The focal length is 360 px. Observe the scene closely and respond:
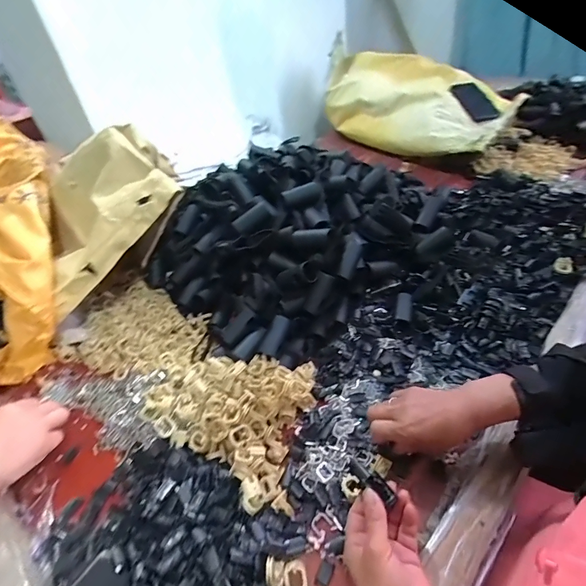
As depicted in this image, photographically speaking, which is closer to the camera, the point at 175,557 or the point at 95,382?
the point at 175,557

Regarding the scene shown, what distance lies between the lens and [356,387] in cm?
49.5

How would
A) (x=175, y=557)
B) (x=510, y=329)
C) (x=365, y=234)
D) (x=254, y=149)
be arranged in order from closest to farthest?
1. (x=175, y=557)
2. (x=510, y=329)
3. (x=365, y=234)
4. (x=254, y=149)

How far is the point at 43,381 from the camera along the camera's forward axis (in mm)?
562

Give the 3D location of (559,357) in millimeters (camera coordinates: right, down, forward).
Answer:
(272, 66, 369)

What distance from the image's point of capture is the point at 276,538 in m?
0.376

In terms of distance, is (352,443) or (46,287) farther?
(46,287)

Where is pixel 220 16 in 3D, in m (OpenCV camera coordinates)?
(-0.265, -1.014, 1.324)

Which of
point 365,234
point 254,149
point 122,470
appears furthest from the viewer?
point 254,149

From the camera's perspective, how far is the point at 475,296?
1.774 feet

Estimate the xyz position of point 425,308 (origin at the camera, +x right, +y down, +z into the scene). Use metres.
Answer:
(0.209, 0.025, 0.570)

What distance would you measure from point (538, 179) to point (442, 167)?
8.63 inches

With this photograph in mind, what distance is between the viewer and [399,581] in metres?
0.291

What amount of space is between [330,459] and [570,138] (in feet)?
3.255

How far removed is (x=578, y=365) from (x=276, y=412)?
33.4cm

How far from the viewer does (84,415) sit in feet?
1.714

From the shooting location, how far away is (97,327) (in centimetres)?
63.9

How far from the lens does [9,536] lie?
0.385 m

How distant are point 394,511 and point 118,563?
0.273 m

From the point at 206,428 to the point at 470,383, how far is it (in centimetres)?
31.6

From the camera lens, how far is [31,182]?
650 mm

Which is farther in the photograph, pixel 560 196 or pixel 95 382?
pixel 560 196

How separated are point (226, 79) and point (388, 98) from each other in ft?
2.577
